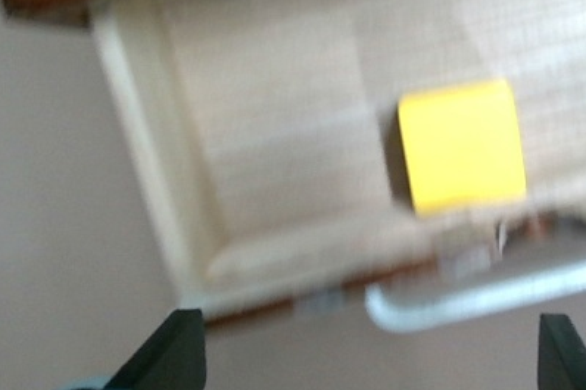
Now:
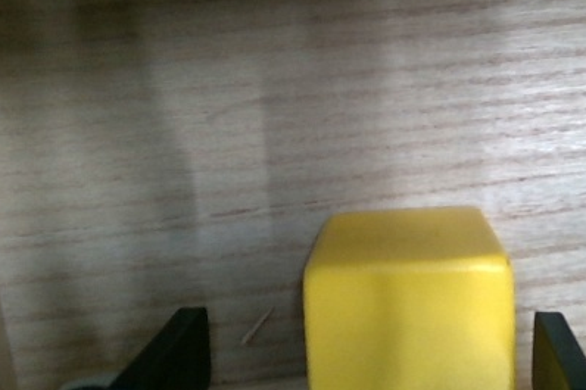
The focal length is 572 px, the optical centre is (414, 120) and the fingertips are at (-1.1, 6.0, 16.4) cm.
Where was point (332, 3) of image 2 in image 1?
out of view
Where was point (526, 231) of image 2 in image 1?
[525, 93]
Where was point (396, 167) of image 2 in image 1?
[440, 63]
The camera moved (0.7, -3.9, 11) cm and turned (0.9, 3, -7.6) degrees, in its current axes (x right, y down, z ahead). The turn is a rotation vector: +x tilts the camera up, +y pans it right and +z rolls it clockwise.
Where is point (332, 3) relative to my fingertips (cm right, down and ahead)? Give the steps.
Same point in image 1: out of view, so can't triangulate
Depth by eye ≈ 17.1 cm
Right of the camera = (x − centre x) × depth ÷ focal length = (332 − 414) × 17.1 ÷ 572 = -2.5 cm
Down from the camera = (y − centre y) × depth ÷ focal length = (3 − 120) × 17.1 ÷ 572 = -3.5 cm
Offset = (right, down, depth) − fingertips = (-2.5, -3.5, 17.1) − (-1.1, 6.0, 16.4) = (-1.4, -9.5, 0.7) cm
If I closed now, would that point be between the fingertips? no
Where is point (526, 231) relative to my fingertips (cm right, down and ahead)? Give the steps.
Same point in image 1: (525, 93)
Lens distortion: small
Corrected for the turn = (525, 93) rotated by (-0.9, -3, 7.6) degrees = (496, 115)
Parallax in y = 115 − 231 = -116 px
Pixels from centre = 115 − 120 = -5 px
Depth = (focal length × move down − pixels from centre × move ahead) ÷ parallax = (572 × (-3.9) − (-5) × 11) ÷ (-116) = (-2230.8 − (-55)) ÷ (-116) = -2175.8 ÷ (-116) = 18.8 cm
Right of the camera = (x − centre x) × depth ÷ focal length = (526 − 414) × 18.8 ÷ 572 = 3.7 cm
Down from the camera = (y − centre y) × depth ÷ focal length = (231 − 120) × 18.8 ÷ 572 = 3.6 cm
Offset = (right, down, depth) − fingertips = (3.7, 3.6, 18.8) − (-1.1, 6.0, 16.4) = (4.8, -2.4, 2.4) cm
If I closed now, would that point be between the fingertips? no
